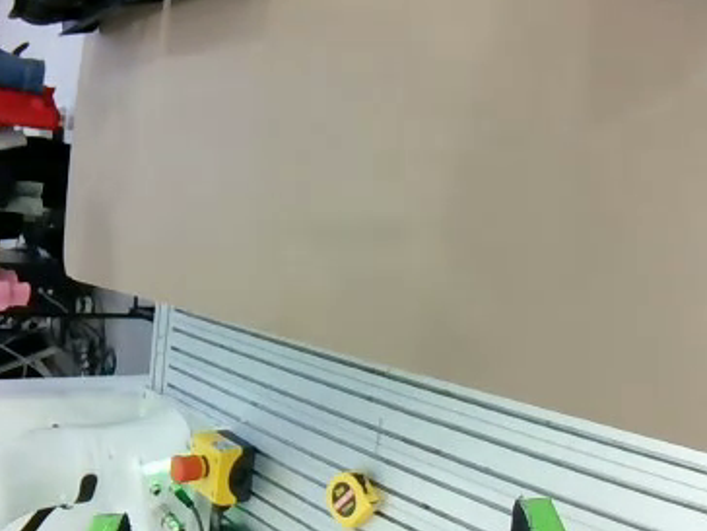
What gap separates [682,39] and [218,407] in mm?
777

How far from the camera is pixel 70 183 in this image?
1057mm

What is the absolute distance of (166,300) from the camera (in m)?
0.813

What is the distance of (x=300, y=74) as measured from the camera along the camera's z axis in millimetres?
648

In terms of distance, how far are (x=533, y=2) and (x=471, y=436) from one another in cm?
39.5

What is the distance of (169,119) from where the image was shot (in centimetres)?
82.7

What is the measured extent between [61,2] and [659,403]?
2.704 feet

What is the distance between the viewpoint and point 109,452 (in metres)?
0.914

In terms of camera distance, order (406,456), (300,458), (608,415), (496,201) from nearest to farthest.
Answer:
(608,415), (496,201), (406,456), (300,458)

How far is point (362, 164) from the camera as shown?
0.583 metres

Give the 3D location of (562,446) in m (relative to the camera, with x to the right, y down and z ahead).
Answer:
(0.182, 0.153, 0.579)

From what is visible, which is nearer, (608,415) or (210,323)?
(608,415)

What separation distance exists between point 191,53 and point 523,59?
46.1 cm

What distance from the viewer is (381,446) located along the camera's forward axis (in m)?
0.738

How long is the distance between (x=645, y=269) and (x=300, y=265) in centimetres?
32.5

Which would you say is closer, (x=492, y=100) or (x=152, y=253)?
(x=492, y=100)

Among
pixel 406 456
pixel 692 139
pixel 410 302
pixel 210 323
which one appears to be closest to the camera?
pixel 692 139

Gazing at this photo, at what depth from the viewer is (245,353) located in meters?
0.928

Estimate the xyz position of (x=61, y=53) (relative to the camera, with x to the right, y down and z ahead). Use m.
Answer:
(-1.585, -1.192, 3.553)

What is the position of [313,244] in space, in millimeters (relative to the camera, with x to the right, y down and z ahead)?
(-35, -19, 623)

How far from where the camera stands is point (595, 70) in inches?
16.87

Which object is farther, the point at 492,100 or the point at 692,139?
the point at 492,100

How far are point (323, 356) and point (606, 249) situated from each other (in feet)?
1.488
